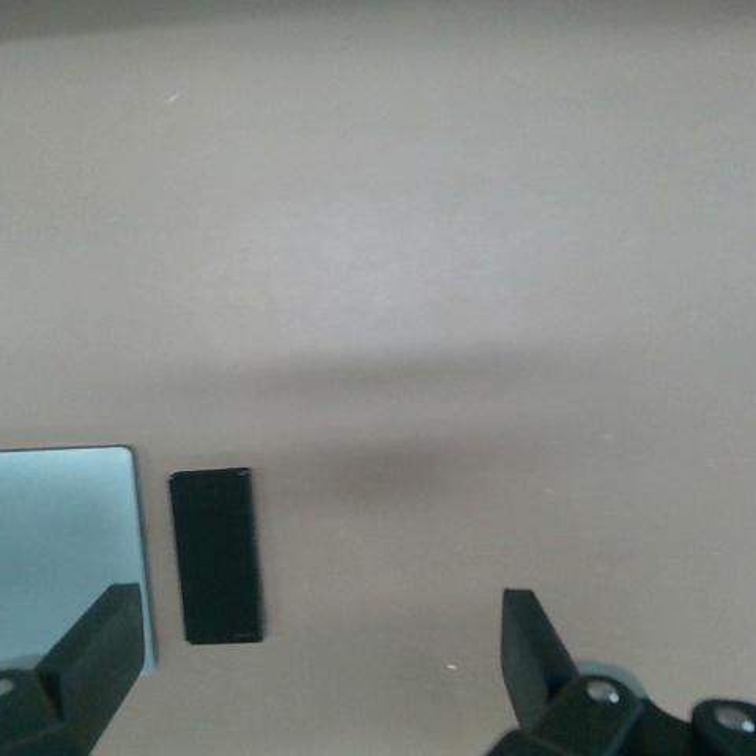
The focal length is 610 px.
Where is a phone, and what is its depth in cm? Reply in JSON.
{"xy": [219, 555], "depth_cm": 53.5}
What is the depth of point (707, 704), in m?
0.098
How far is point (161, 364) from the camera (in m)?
0.525
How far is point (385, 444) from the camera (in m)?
0.530
